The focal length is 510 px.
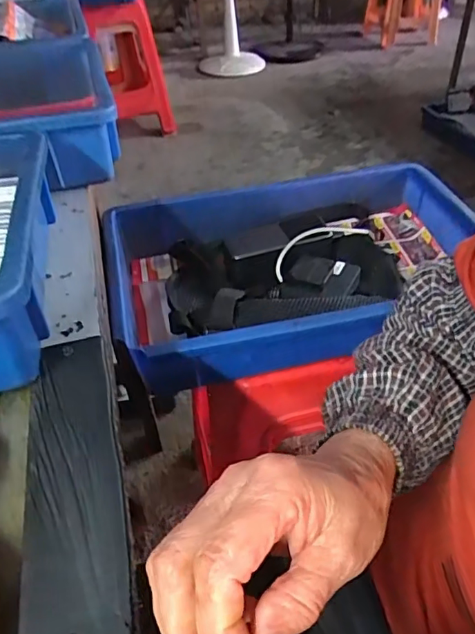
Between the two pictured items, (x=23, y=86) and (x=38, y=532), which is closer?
(x=38, y=532)

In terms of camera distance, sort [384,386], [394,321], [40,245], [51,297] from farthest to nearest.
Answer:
[40,245] > [51,297] > [394,321] > [384,386]

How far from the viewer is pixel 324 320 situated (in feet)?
1.599

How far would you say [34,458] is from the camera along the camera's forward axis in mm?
287

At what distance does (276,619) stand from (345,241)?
536 millimetres

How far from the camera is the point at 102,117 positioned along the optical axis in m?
0.535

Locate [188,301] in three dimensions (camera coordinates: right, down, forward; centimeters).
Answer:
(-5.8, -1.5, 62.5)

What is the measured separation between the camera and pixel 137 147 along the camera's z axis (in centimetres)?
235.3

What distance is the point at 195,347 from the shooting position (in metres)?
0.471

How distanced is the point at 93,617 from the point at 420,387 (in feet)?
0.680

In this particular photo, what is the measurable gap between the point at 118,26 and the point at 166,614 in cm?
239.2

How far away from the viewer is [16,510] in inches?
10.91

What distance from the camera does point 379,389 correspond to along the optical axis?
290 millimetres

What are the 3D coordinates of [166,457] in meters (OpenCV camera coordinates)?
(-0.153, 0.305, 1.069)

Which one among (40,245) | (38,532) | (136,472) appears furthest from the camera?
(136,472)

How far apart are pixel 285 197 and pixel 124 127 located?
216.9 centimetres

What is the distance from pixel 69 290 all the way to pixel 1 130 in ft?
0.570

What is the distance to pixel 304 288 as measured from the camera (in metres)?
0.565

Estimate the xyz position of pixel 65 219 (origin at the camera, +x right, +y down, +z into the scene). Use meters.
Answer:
(-0.167, -0.091, 0.527)

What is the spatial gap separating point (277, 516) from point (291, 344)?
1.073ft

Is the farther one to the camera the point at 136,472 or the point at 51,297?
the point at 136,472

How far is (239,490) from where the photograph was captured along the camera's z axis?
0.639 feet

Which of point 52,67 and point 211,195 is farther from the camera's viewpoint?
point 52,67
